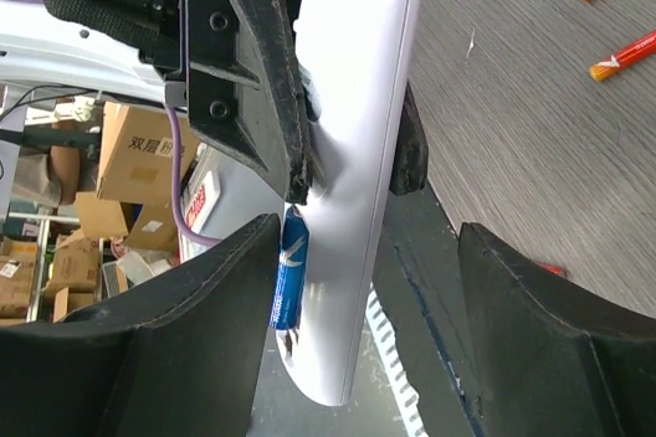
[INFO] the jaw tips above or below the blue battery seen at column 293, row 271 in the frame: above
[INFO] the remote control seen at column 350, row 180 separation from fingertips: 0.033 m
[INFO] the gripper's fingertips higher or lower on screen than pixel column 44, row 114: lower
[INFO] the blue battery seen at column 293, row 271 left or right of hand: left
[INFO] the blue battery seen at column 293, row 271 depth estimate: 0.143 m
